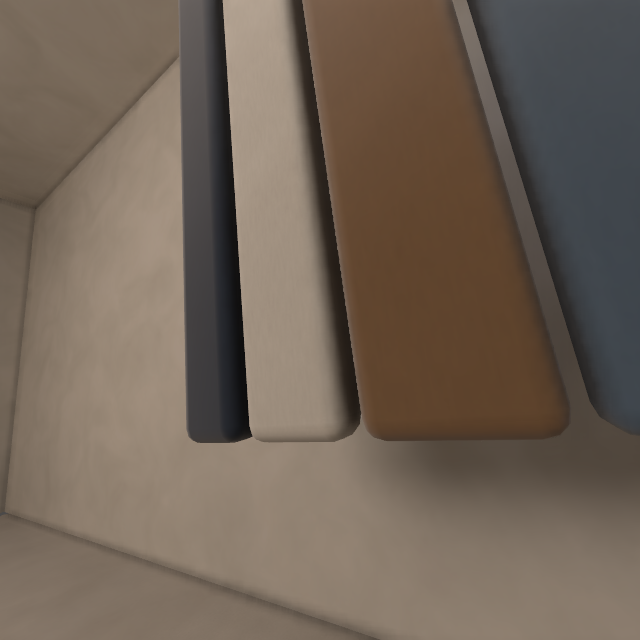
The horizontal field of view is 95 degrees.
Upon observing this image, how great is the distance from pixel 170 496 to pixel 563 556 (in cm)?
139.4

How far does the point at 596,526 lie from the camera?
23.65 inches

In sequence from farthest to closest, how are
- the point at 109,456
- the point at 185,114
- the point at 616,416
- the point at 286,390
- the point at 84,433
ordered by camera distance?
the point at 84,433 > the point at 109,456 > the point at 185,114 > the point at 286,390 > the point at 616,416

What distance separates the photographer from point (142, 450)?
1460 mm

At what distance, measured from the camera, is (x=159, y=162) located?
1.733m

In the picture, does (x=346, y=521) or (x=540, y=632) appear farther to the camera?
(x=346, y=521)

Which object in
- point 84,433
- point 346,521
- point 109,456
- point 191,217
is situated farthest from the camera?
point 84,433

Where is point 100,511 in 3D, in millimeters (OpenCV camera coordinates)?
(-1191, 1039, 1592)

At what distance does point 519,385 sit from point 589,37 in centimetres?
35.1

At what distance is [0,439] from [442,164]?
361.7cm

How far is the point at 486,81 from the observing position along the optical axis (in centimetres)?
82.3

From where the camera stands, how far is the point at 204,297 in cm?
55.5

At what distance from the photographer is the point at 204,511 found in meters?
1.185

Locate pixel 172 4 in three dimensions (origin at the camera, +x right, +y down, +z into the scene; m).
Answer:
(-0.771, -1.650, 1.534)

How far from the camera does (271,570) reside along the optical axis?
0.988 meters

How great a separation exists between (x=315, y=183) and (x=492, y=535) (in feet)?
2.828

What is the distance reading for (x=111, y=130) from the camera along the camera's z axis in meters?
2.167

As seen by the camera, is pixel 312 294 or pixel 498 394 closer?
pixel 498 394

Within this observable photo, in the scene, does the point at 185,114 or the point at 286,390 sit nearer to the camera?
the point at 286,390

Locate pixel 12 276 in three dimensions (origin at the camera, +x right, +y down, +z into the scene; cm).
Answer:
(-279.1, -39.5, 266.3)

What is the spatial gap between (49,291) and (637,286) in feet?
10.894

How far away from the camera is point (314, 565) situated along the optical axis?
35.82 inches

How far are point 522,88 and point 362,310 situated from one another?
0.979ft
